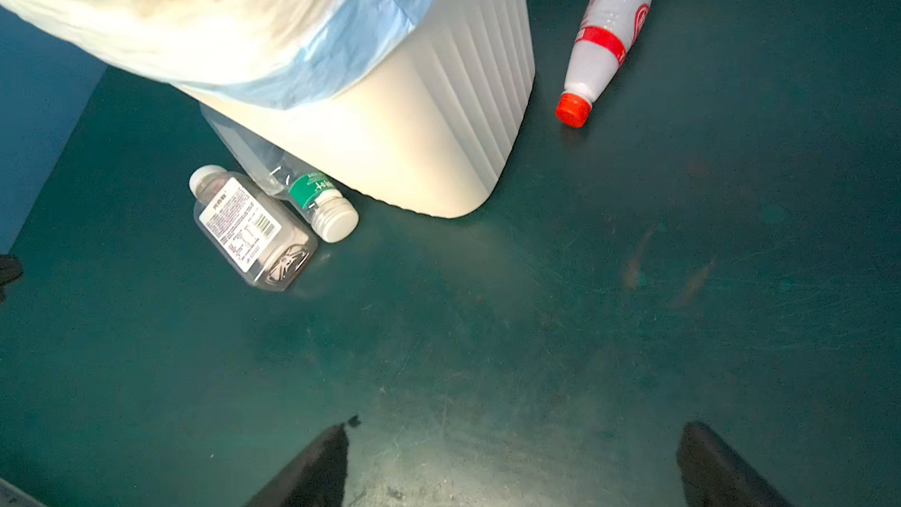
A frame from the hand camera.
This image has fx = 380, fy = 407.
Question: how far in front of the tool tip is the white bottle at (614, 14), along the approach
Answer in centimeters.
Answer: Approximately 32.3 centimeters

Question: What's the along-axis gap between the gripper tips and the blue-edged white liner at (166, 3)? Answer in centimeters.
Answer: Approximately 6.7 centimeters

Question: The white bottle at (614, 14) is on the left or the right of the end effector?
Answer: Right

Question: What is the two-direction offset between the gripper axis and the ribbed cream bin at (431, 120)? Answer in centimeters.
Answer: Left by 4.2 centimeters, then up by 4.0 centimeters

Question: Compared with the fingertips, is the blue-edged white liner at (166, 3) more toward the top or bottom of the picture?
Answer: Top

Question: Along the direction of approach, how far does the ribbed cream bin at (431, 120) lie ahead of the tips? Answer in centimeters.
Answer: Approximately 16.7 centimeters

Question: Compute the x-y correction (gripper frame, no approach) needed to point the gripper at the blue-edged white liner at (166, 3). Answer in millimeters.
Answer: Left by 99 millimeters, then up by 92 millimeters

